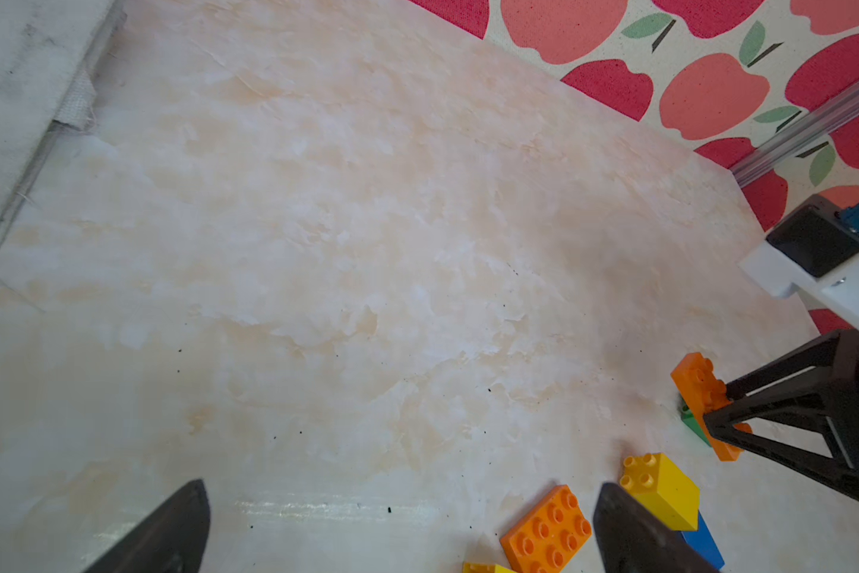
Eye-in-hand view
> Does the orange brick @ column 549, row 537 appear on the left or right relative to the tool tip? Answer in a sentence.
I'm going with right.
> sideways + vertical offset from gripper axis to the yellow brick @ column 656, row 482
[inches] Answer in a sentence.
To line the gripper up with the yellow brick @ column 656, row 482 in its own frame, it should move 7.2 inches right and 6.5 inches down.
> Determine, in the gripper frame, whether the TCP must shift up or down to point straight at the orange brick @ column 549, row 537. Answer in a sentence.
In the gripper's own frame, pointing straight at the orange brick @ column 549, row 537 requires the gripper to move down.
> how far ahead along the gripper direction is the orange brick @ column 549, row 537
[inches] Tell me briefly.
3.5 inches ahead.
